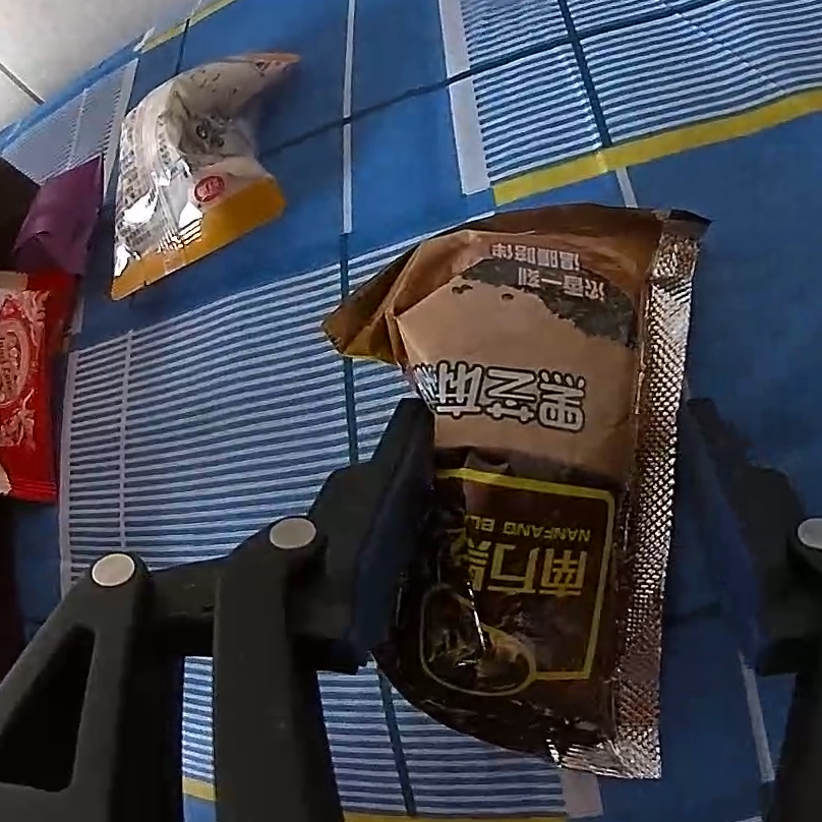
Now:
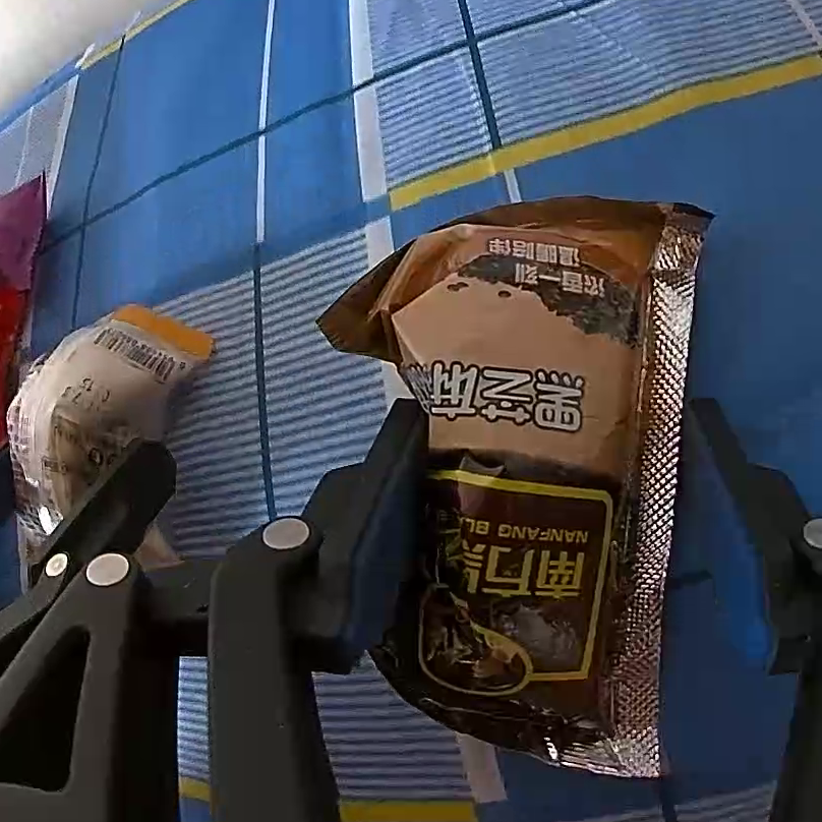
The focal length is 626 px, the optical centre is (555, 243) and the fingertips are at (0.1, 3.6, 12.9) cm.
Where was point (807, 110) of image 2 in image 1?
out of view
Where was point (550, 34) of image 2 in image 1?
[656, 34]
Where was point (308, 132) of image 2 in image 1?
[398, 123]
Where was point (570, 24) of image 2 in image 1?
[675, 26]
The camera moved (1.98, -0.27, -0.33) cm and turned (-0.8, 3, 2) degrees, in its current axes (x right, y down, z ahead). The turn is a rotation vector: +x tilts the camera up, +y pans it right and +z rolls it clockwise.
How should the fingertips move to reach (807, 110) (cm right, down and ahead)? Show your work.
In image 1: out of view, so can't triangulate
Depth by eye ≈ 15.1 cm
Right of the camera ≈ 6.5 cm
Down from the camera ≈ -3.5 cm
Offset = (right, down, depth) − fingertips = (6.5, -3.5, 15.1) − (0.1, 3.6, 12.9) = (6.4, -7.1, 2.2) cm
Between the fingers? no
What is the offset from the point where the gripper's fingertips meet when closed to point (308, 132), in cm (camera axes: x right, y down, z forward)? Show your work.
In image 1: (398, 123)
Lens distortion: too large to triangulate
Depth by eye ≈ 18.6 cm
Right of the camera ≈ -7.9 cm
Down from the camera ≈ -3.5 cm
Offset = (right, down, depth) − fingertips = (-7.9, -3.5, 18.6) − (0.1, 3.6, 12.9) = (-8.0, -7.1, 5.7) cm
Between the fingers? no
